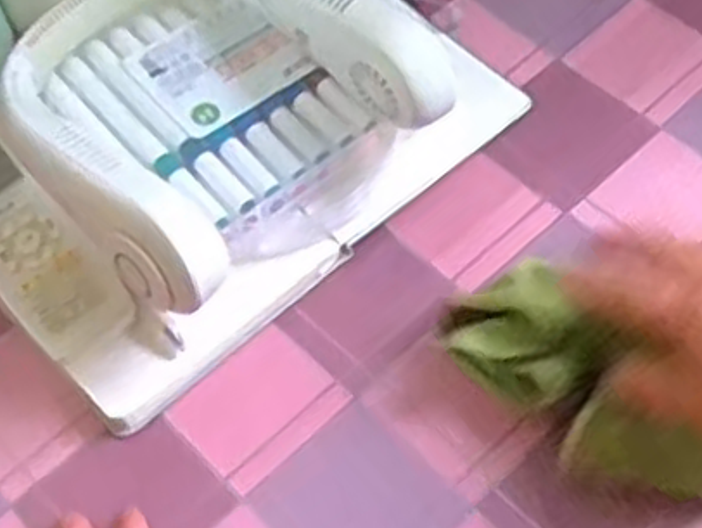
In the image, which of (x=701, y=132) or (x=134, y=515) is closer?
(x=134, y=515)

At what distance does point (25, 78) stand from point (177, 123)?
0.249 feet

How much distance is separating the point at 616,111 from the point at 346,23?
0.169m

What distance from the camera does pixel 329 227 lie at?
53.8 centimetres

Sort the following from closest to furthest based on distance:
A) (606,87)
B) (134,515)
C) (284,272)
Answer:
1. (134,515)
2. (284,272)
3. (606,87)

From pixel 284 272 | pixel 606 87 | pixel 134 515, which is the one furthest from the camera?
pixel 606 87

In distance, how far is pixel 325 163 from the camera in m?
0.542

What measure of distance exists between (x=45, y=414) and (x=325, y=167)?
0.183 meters

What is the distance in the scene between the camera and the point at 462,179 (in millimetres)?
569

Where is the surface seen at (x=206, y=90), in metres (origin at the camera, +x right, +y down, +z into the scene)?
(-0.075, -0.090, 0.557)

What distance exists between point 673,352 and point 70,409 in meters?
0.278

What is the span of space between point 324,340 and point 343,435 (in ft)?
0.170

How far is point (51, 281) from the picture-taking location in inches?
19.64

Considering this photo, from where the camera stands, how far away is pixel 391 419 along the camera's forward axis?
1.626ft

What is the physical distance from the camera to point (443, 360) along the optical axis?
0.505 m

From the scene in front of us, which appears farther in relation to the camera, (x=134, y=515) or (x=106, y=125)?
(x=106, y=125)

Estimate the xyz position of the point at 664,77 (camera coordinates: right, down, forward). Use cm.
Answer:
(18.0, -10.7, 60.9)

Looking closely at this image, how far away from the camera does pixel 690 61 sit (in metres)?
0.612

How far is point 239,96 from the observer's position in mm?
555

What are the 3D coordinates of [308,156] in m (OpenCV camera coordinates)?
(-0.021, -0.054, 0.541)

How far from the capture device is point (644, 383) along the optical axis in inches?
17.13

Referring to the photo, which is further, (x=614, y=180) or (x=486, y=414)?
(x=614, y=180)

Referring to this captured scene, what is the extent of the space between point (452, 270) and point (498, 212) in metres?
0.044
